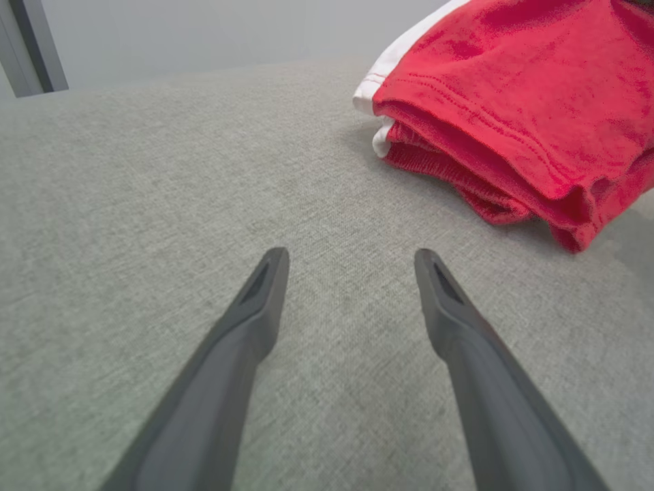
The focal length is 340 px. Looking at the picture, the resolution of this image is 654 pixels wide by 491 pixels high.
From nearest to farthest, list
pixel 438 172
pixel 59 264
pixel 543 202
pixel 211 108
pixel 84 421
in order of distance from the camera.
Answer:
pixel 84 421
pixel 59 264
pixel 543 202
pixel 438 172
pixel 211 108

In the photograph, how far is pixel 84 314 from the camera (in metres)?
0.111

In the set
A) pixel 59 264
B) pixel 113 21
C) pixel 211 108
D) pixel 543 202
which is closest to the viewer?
pixel 59 264

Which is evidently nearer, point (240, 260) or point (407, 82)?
point (240, 260)

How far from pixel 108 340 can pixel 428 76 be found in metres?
0.172

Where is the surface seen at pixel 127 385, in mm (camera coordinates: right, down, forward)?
(-55, 38, 97)

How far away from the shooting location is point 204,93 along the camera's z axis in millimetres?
242

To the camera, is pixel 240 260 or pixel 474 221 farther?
pixel 474 221

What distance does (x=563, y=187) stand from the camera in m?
0.138

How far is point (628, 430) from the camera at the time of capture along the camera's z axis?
10.5 cm

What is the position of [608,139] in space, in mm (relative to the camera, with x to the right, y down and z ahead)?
(133, -50, 139)

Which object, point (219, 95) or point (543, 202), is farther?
point (219, 95)

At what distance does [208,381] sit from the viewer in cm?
6.6

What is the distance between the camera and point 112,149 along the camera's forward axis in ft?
0.585

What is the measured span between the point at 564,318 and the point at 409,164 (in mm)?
110

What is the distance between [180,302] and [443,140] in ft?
0.444

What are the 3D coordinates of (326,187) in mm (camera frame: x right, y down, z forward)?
(0, -30, 172)

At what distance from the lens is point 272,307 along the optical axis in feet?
0.279

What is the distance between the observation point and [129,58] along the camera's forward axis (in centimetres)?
51.7

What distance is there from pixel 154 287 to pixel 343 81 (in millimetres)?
250

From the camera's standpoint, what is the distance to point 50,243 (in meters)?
0.130

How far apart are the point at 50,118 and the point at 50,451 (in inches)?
7.47

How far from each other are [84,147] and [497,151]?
0.671 feet
